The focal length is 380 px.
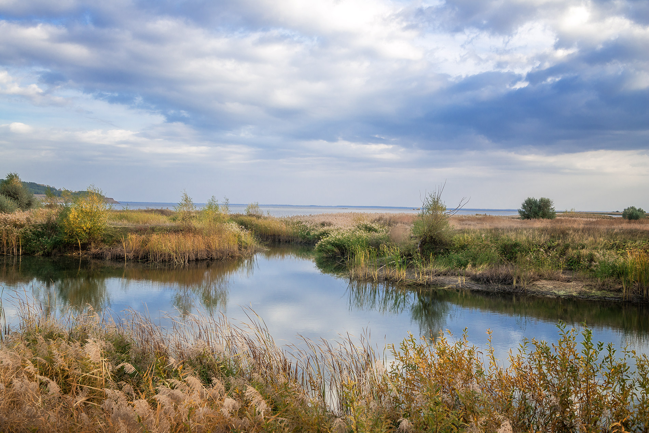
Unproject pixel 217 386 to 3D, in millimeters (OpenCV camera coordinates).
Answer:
(-988, 1568, 3531)

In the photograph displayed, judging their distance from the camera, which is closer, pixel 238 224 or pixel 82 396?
pixel 82 396

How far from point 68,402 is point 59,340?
1.86 meters

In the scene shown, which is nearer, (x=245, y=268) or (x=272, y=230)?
(x=245, y=268)

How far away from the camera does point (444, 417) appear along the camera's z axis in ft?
8.96

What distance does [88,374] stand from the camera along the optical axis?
3631 millimetres

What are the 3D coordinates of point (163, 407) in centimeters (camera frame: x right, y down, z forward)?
(-133, 158, 317)

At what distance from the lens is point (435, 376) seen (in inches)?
139

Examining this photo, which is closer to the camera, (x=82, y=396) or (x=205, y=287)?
(x=82, y=396)

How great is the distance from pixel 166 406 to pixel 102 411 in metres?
0.96

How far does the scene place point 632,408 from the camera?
4.21 metres

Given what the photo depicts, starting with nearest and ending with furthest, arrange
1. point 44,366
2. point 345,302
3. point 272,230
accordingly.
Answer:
1. point 44,366
2. point 345,302
3. point 272,230

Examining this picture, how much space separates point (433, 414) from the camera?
2949 mm

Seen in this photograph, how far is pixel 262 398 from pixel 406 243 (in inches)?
503

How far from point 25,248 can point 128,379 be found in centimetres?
1696

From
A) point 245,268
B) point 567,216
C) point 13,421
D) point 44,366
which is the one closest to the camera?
point 13,421

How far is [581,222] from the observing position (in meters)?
21.3

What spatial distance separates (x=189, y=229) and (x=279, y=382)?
1533 centimetres

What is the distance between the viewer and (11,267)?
13.9 meters

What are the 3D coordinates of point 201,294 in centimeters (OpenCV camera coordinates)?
(-347, 220, 1077)

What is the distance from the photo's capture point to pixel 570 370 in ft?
10.9

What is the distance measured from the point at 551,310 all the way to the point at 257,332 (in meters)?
7.25

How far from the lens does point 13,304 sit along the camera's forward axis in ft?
27.1
